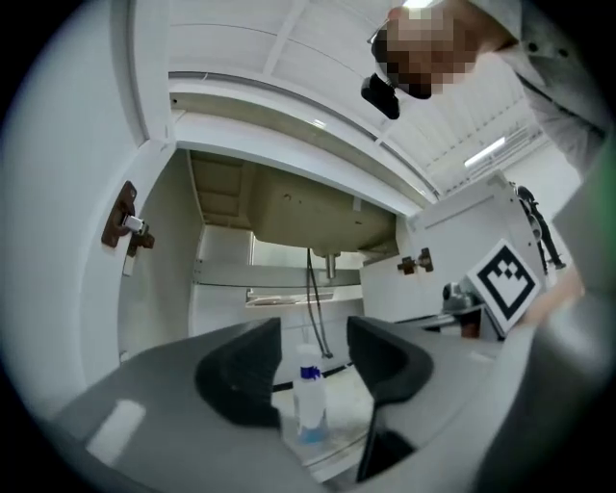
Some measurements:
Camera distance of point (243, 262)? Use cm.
About 56.3 centimetres from the camera.

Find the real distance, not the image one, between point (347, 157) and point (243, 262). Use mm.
521 millimetres or so.

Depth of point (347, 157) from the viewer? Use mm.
Roughly 300 millimetres.

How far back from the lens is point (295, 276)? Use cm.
Looks like 61.6 centimetres.

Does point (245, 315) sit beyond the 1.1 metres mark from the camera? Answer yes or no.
No

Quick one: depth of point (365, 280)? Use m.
Depth: 0.513 metres.

